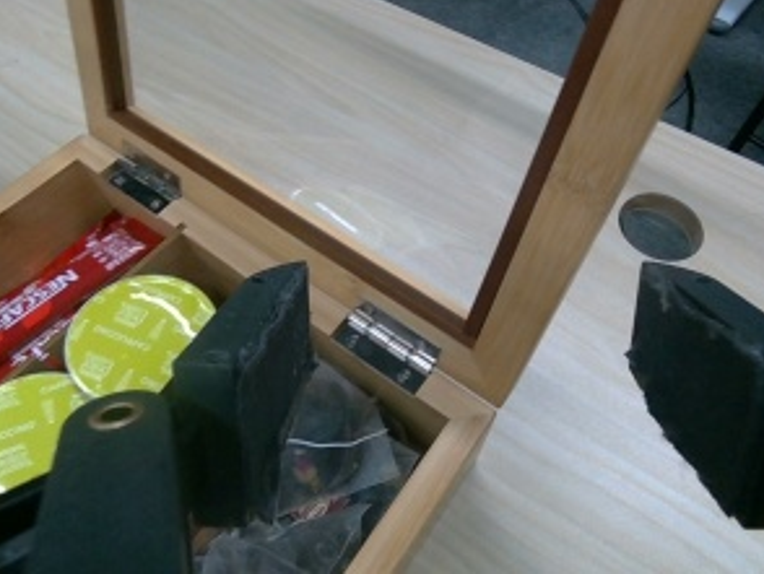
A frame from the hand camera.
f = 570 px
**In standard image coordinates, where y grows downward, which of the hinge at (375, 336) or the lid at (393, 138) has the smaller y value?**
the lid

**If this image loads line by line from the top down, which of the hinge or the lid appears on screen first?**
the lid

